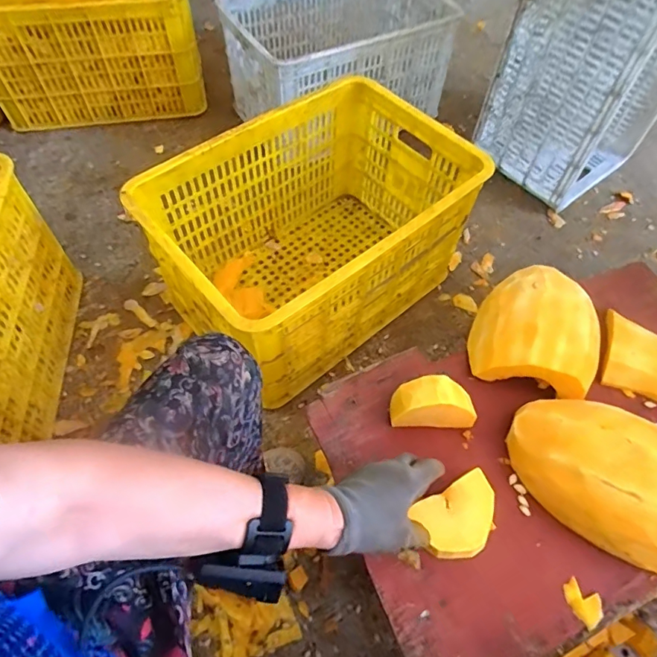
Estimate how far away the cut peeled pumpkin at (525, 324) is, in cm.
57.5
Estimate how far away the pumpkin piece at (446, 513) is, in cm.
46.7
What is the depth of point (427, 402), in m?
0.503
